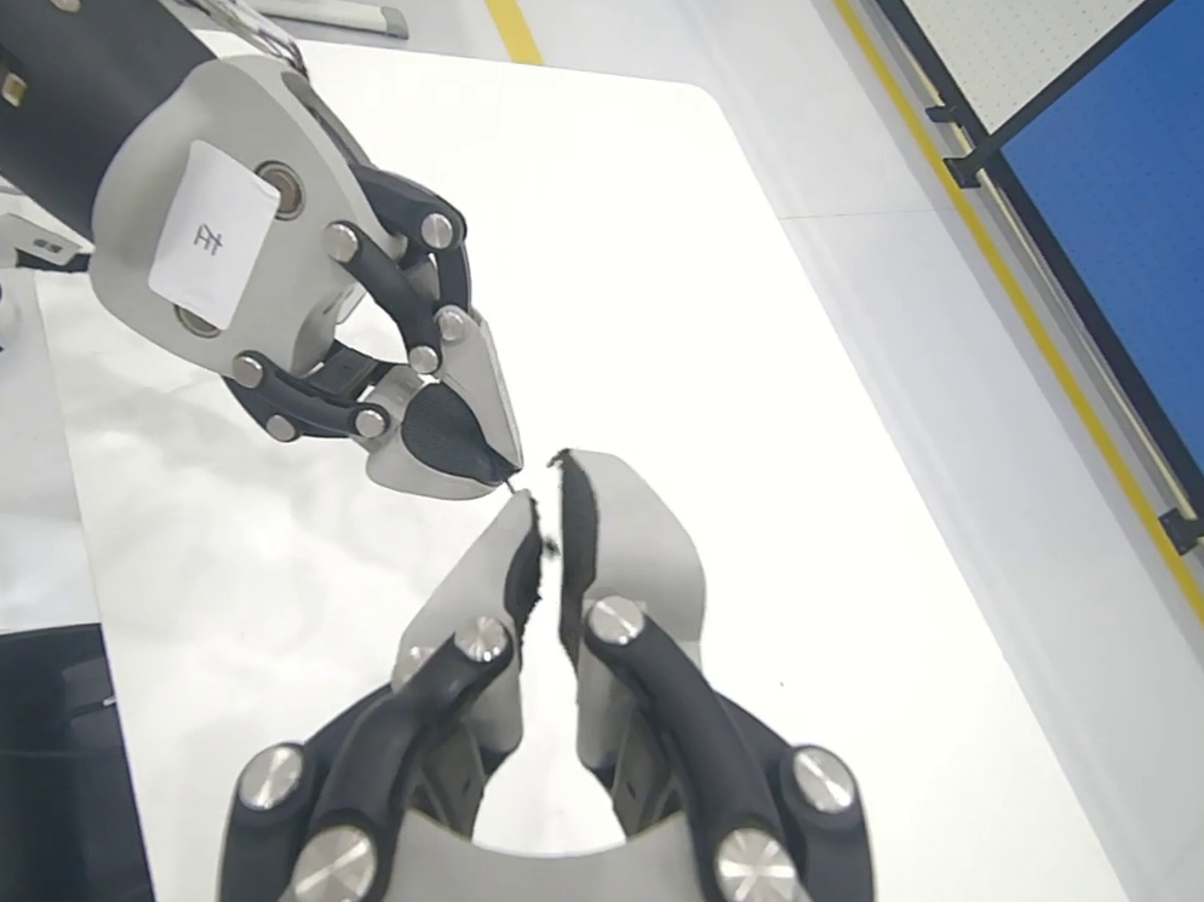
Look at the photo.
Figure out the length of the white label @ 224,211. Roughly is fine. 4 centimetres
